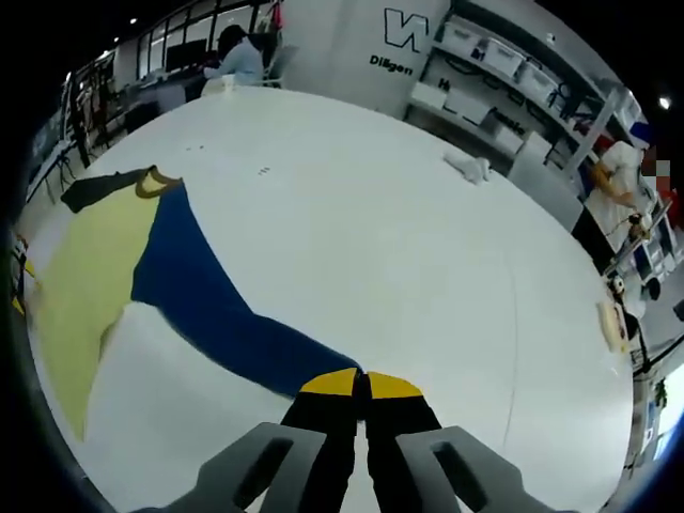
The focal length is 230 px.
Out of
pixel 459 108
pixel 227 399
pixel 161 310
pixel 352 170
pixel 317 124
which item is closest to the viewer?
pixel 227 399

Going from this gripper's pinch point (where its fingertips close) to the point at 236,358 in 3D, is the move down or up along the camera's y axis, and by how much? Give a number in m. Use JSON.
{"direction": "down", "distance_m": 0.028}

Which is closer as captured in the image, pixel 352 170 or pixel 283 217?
pixel 283 217

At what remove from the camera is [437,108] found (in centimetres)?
136.3

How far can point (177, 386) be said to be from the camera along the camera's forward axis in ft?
0.474

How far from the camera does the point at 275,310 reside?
219 mm

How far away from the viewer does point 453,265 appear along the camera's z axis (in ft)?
1.046

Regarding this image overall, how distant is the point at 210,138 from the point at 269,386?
20.67 inches

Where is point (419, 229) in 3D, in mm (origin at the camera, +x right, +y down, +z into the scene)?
(103, -61, 345)

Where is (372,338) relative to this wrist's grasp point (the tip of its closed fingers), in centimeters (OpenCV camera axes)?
(0.7, 1.8, 10.0)

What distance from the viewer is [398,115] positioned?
76.98 inches

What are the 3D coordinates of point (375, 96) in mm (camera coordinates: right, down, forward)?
(222, -1797, 1869)

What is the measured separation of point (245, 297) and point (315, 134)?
42.6 centimetres

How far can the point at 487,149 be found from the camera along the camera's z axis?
1753 millimetres

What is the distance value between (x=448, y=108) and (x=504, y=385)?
206.6 cm

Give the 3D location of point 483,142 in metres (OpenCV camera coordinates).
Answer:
(1.280, -1.243, 1.724)

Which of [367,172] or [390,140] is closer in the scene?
[367,172]

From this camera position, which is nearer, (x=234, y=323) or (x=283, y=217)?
(x=234, y=323)

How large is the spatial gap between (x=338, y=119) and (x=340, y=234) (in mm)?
467

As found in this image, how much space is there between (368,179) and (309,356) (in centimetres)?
32.8

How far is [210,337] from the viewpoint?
0.181 meters

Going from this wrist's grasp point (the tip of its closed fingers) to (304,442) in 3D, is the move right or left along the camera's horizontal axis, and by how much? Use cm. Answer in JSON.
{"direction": "left", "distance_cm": 2.6}

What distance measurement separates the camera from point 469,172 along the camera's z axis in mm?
512

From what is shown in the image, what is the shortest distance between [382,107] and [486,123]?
1.086 metres

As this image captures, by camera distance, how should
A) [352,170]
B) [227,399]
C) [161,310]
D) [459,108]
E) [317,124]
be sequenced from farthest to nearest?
[459,108] → [317,124] → [352,170] → [161,310] → [227,399]

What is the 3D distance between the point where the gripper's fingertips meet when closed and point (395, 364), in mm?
104

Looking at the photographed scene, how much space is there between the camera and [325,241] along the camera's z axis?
286mm
